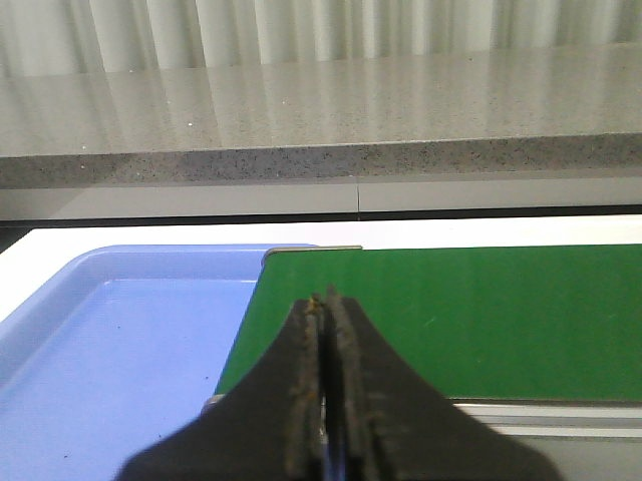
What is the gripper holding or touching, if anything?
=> It does not appear to be holding anything.
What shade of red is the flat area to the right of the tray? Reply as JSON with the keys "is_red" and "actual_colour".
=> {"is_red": false, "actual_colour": "green"}
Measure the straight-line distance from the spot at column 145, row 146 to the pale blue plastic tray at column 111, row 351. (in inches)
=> 10.3 inches
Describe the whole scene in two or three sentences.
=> An empty pale blue-lilac tray sits on the left, beside a flat green area with metallic-looking edging on the right. Behind them are a white strip and a speckled grey-brown surface. A dark, blurry shape, probably the gripper, reaches up from the bottom centre.
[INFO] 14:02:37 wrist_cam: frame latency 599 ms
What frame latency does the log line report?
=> 599 ms
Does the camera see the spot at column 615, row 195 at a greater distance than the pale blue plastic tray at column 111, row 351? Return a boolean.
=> true
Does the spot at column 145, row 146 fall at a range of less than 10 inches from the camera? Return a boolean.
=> false
